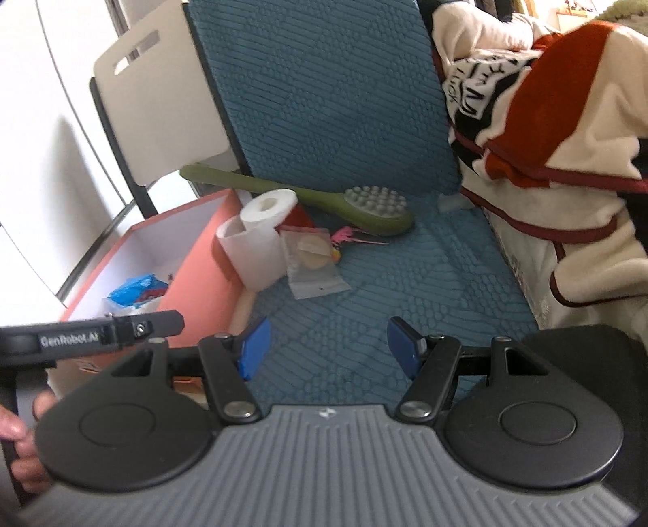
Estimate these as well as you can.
nearer the camera? the spot at column 286, row 60 or the spot at column 300, row 425 the spot at column 300, row 425
Checking: how far is the spot at column 244, row 123 from my camera right now (millimeters)? No need to be exact. Write numbers in words. four hundred fifty-three millimetres
distance from camera to the spot at column 158, row 349 (millimeters)? No need to be exact. Write numbers in words. seventy-eight millimetres
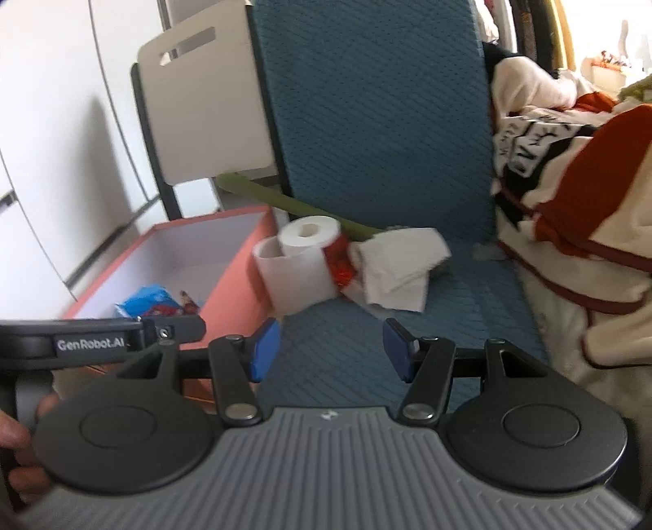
nearer the camera? the spot at column 374, row 354 or the spot at column 264, row 291 the spot at column 374, row 354
Checking: how far is the spot at column 527, row 284 from my camera right now (millimeters)? No need to be exact. Write numbers in words. three hundred seventy-nine millimetres
distance from camera to the spot at column 399, row 46 (millimeters)? No need to be exact. Write numbers in words. three hundred seventy-one millimetres
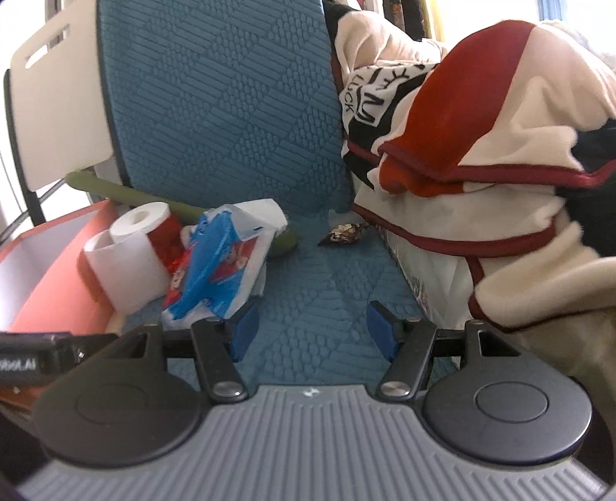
nearer the camera? the spot at column 170, row 115 or the spot at column 342, row 300 the spot at column 342, row 300
Checking: how far is the spot at column 433, row 147 from my camera right now (millimeters)? No need to be exact. Write numbers in words. two hundred five millimetres
distance from camera to the spot at column 364, row 224 (millimeters)? No need to be exact. Write numbers in words. three hundred ninety-seven millimetres
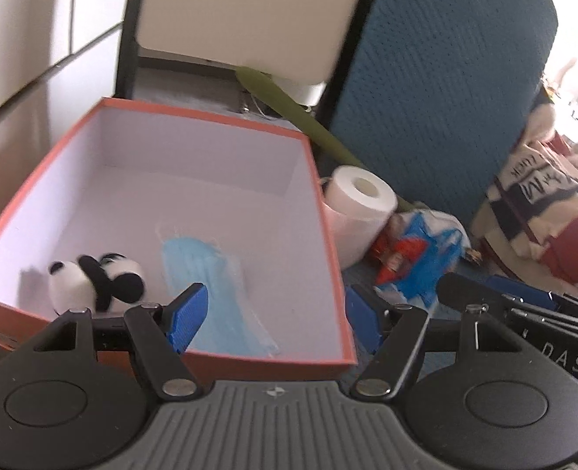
nearer the camera? the spot at column 29, row 212 or the spot at column 153, row 150 the spot at column 29, row 212
Checking: how far is the spot at column 30, row 311 from my camera right now (millimeters)? No need to be exact. Write numbers in words. two hundred sixty-two millimetres
distance from camera to the spot at column 513, row 46 (millimeters)? No need to be exact. Write numbers in words. three hundred seventy-nine millimetres
